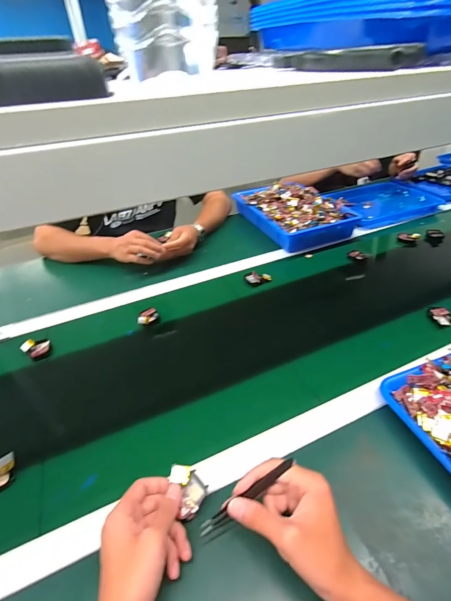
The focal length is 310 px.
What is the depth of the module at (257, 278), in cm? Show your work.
Opposite edges: (246, 283), (270, 275)
Physical size ≈ 6.0 cm
Size in pixels = √((270 − 246)² + (283 − 275)²) = 25 px
Depth = focal length × physical size ÷ size in pixels = 310 × 6.0 ÷ 25 = 74.4 cm
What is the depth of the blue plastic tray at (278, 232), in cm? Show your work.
Opposite edges: (232, 196), (356, 227)
Physical size ≈ 39.8 cm
Size in pixels = √((356 − 232)² + (227 − 196)²) = 128 px
Depth = focal length × physical size ÷ size in pixels = 310 × 39.8 ÷ 128 = 96.4 cm
